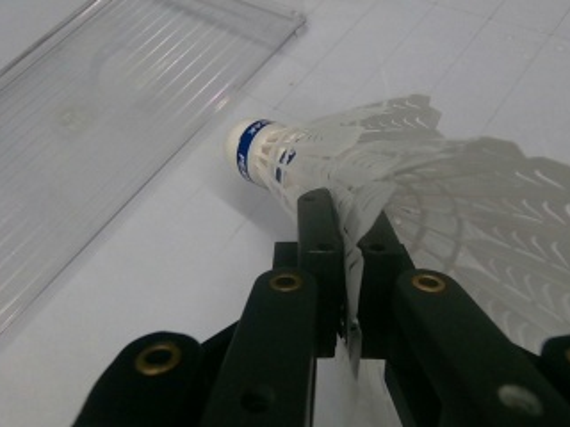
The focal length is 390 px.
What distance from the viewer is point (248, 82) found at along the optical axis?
20.8cm

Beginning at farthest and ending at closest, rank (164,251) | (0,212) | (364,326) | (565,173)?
(0,212), (164,251), (565,173), (364,326)

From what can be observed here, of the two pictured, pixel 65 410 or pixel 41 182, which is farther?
pixel 41 182

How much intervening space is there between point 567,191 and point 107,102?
0.228 metres

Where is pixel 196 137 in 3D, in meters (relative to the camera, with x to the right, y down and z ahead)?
(-0.044, -0.038, 0.197)

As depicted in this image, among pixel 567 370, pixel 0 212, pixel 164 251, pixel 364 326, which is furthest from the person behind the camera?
pixel 0 212

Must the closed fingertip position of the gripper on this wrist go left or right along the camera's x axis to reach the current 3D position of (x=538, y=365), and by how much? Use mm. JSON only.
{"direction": "right", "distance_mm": 23}

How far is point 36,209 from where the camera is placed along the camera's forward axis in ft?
0.648

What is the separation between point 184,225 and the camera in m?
0.174

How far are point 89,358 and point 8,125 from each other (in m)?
0.160

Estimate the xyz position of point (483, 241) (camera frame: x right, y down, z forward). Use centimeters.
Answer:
(7.2, 1.0, 13.6)

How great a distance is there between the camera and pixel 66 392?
15.0cm

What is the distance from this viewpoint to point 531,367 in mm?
50

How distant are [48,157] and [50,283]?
7.6 centimetres

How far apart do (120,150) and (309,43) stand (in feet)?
0.381

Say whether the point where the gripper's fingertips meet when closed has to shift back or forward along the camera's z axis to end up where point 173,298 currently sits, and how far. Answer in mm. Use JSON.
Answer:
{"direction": "forward", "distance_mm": 47}

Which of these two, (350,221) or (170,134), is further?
(170,134)

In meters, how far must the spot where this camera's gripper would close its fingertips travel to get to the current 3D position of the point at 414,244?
0.044

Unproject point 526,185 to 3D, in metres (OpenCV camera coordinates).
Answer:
(0.090, -0.010, 0.139)

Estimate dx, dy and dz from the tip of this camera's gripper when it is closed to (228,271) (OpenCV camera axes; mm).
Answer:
(-37, 17, 47)

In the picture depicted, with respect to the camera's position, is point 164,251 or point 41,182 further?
point 41,182

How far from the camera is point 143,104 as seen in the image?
0.217 meters

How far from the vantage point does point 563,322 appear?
0.110 m

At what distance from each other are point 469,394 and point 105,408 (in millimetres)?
45

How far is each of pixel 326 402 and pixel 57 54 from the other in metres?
0.269

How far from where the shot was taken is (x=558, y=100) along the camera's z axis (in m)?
0.161

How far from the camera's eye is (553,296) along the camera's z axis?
11.7cm
